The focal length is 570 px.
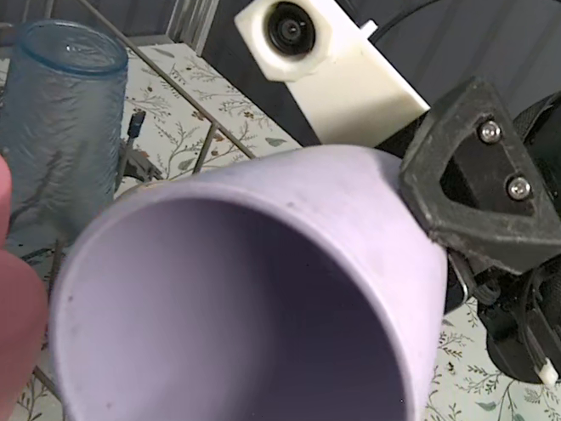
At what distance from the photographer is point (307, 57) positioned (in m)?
0.227

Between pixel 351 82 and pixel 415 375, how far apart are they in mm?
149

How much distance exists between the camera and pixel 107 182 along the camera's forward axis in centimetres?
49.4

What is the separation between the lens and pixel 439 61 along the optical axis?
0.699m

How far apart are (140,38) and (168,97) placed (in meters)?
0.132

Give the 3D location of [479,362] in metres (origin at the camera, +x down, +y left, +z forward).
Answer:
(0.165, -0.229, 0.627)

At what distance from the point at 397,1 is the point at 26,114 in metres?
0.455

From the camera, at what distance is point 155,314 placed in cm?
15.5

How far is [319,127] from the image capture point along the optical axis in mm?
241

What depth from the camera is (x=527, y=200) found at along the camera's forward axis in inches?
7.26

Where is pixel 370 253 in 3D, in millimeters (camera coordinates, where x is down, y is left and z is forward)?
(8, -18, 109)

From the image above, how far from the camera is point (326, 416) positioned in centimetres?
15.7

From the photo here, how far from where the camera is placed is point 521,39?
0.625 meters

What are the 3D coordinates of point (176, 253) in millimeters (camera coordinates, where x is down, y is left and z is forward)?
(10, 23, 155)

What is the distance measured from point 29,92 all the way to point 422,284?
1.210 feet

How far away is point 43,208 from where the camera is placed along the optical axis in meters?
0.472

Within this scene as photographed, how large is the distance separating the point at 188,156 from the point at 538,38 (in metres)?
0.426
